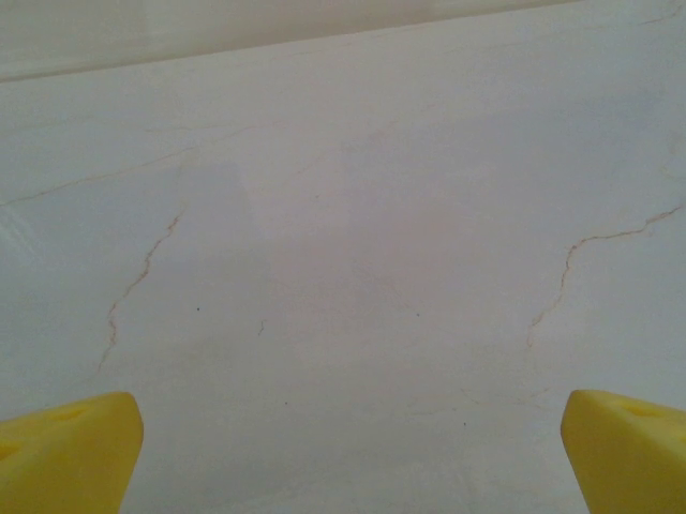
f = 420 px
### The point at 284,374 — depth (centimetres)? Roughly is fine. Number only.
17

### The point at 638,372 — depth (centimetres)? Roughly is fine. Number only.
16

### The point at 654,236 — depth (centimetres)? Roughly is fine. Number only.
20

